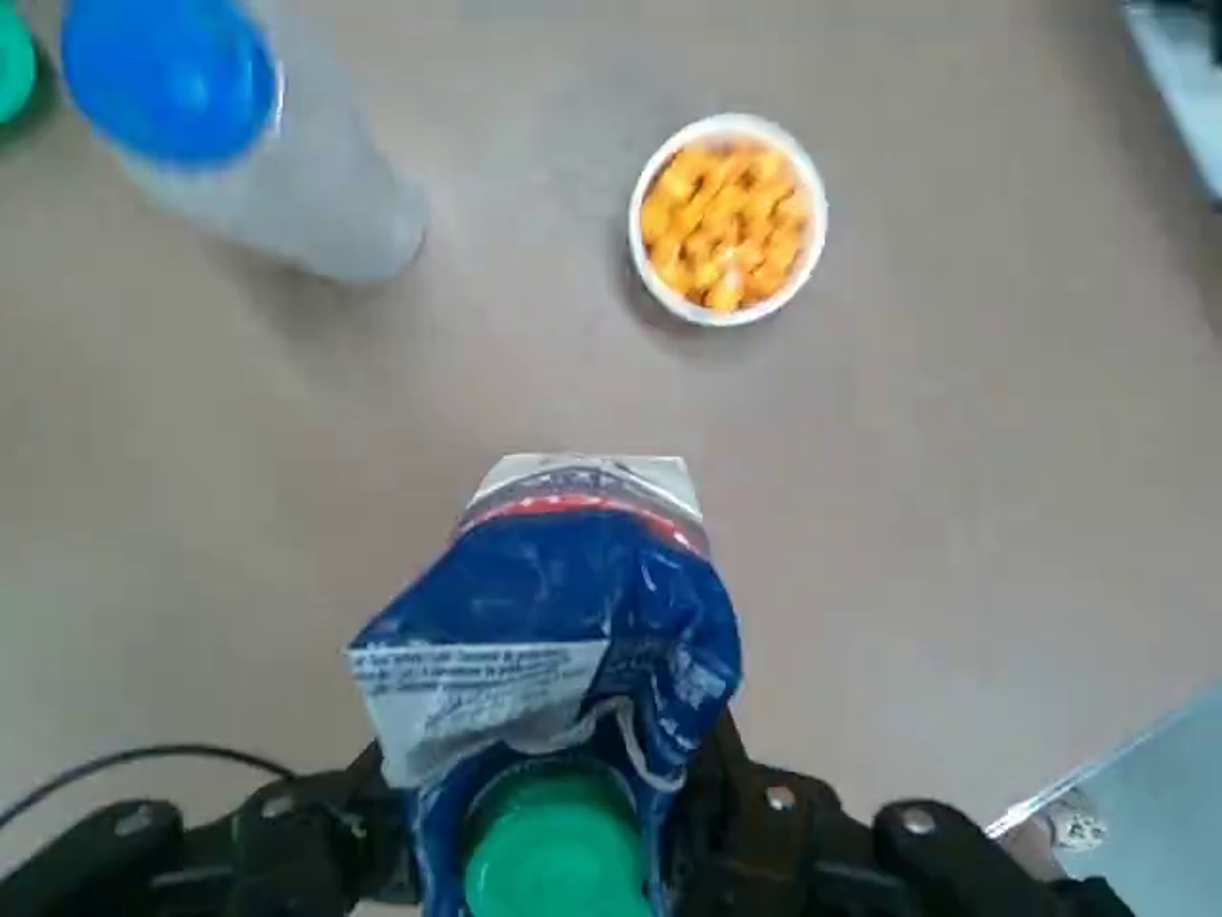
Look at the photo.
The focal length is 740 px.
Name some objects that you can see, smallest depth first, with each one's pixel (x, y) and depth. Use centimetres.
1. clear bottle with blue lid: [231, 117]; 23.9 cm
2. white bowl: [730, 125]; 42.7 cm

